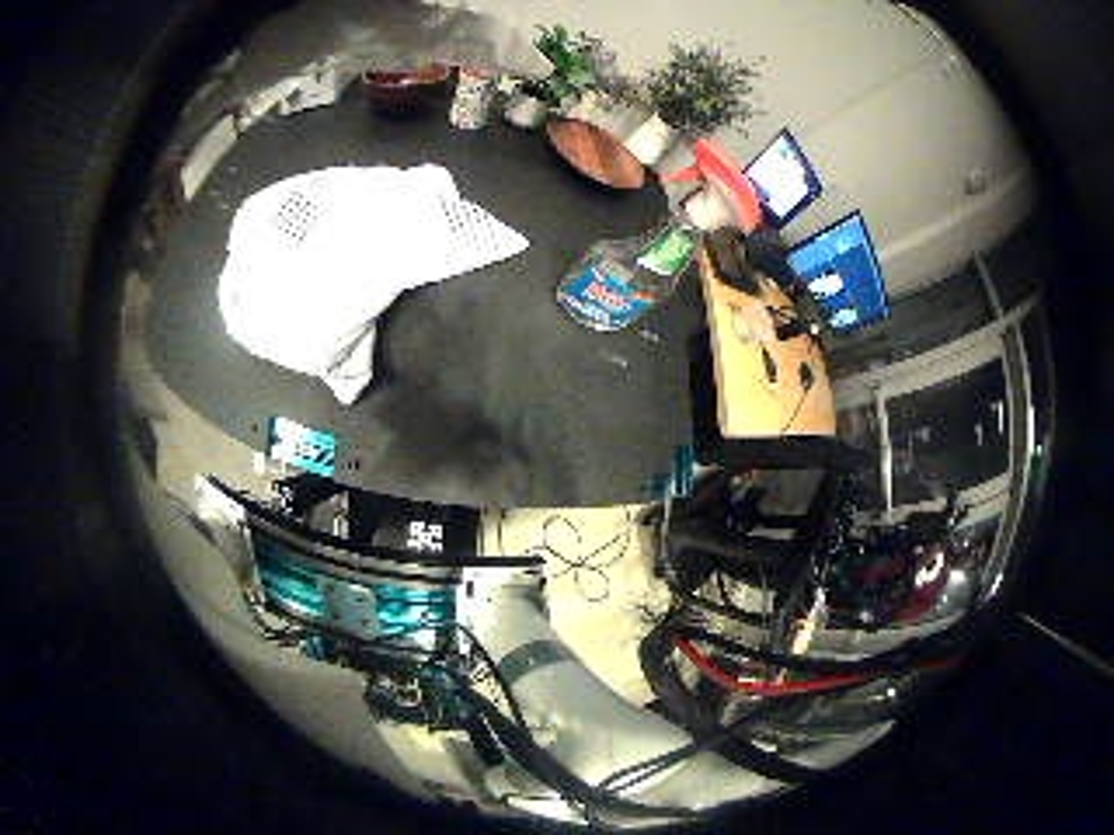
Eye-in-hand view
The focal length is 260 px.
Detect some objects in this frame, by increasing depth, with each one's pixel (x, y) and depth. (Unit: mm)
red cap: [715, 165]; 166 mm
clear spray bottle: [614, 283]; 295 mm
brown wooden bowl: [593, 151]; 508 mm
computer monitor: [785, 179]; 567 mm
wooden desk: [767, 387]; 677 mm

